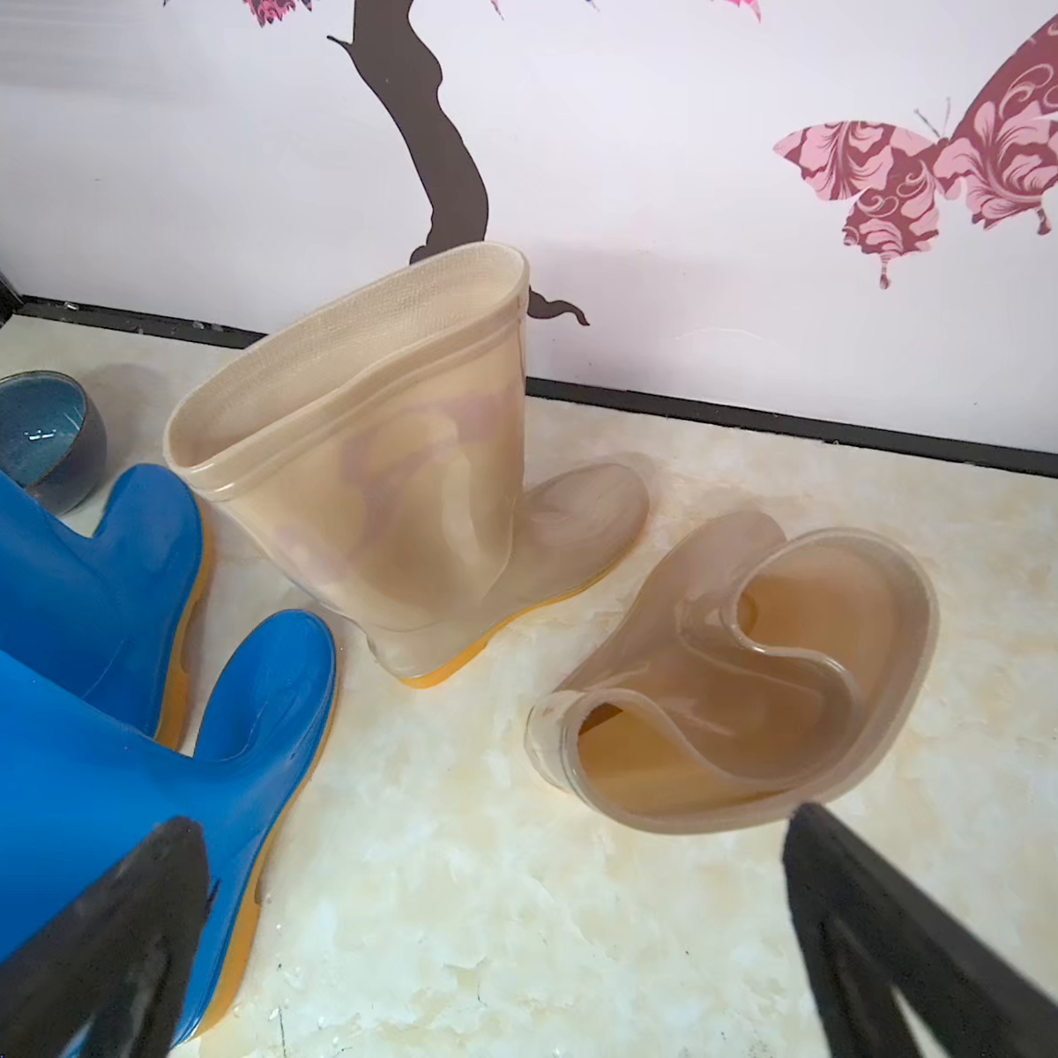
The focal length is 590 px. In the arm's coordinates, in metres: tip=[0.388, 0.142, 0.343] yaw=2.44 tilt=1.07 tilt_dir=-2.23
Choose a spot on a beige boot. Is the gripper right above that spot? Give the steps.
Beige boot: at (349, 438)
Where the gripper would land: (540, 924)
Error right in the picture ≈ -0.070 m
Error up in the picture ≈ 0.152 m
Picture right, in the arm's axes = (cos(yaw), sin(yaw)) = (cos(2.44), sin(2.44)) = (-0.764, 0.645)
Picture up, in the arm's axes = (-sin(yaw), cos(yaw)) = (-0.645, -0.764)
Move = error right · picture right + error up · picture up = -0.070 · (-0.764, 0.645) + 0.152 · (-0.645, -0.764) = (-0.045, -0.161) m
Target = tip + move = (0.388, 0.142) + (-0.045, -0.161) = (0.343, -0.019) m
Length of the move = √((-0.045)² + (-0.161)²) = 0.167 m
Lined up (within 0.02 m)? 0.167 ≥ 0.02, so no
